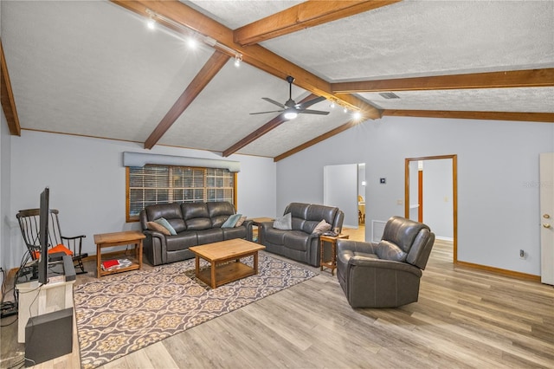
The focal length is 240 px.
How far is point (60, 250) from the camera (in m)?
3.704
